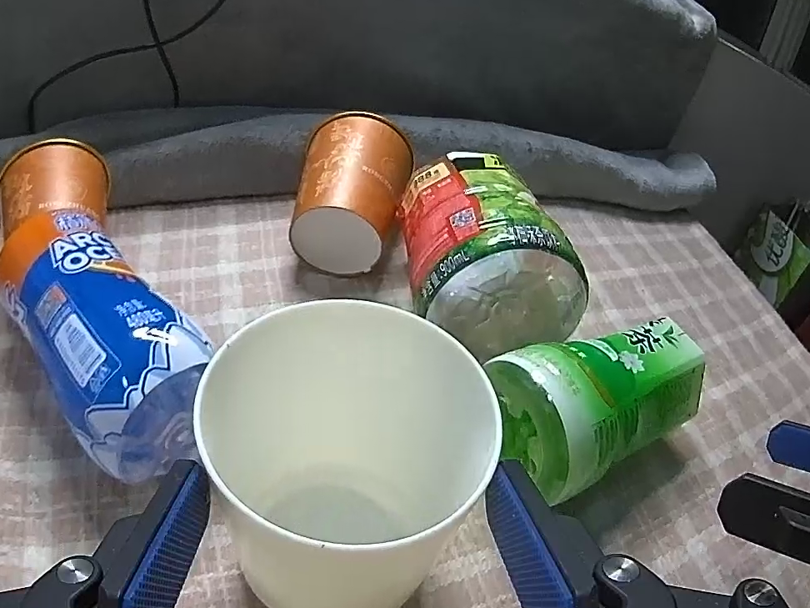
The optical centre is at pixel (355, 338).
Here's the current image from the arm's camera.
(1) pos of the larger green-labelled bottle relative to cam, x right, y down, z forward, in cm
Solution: 8.5, 2.6, 17.3
